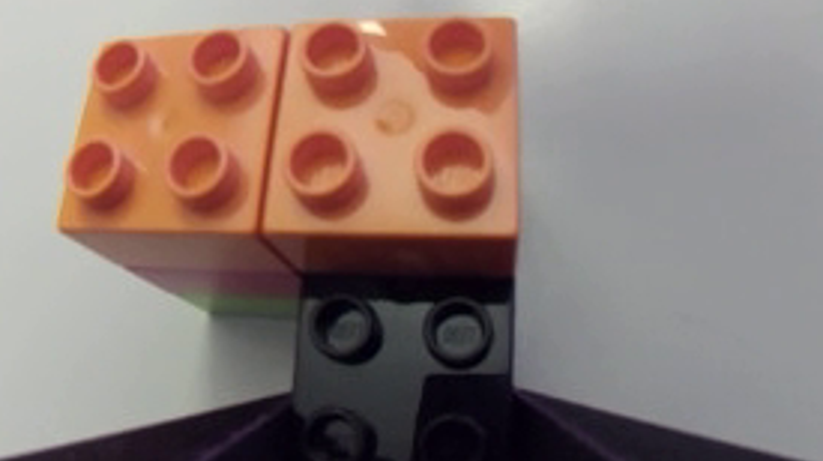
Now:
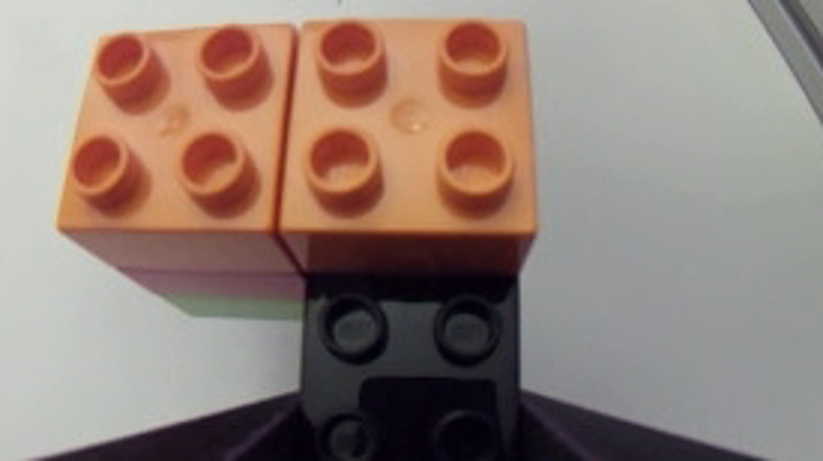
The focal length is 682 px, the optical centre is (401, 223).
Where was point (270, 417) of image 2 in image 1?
on the gripper
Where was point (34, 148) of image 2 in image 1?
out of view
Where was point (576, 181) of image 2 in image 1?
out of view
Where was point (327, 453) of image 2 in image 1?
on the gripper
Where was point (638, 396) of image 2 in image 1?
out of view
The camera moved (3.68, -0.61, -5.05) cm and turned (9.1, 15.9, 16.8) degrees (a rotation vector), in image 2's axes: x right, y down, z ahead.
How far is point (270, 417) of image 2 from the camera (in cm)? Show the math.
Same point in image 1: it moves with the camera, so can't triangulate
Estimated depth ≈ 8.5 cm
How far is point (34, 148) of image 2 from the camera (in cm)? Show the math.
Same point in image 1: out of view, so can't triangulate
Estimated depth ≈ 21.1 cm
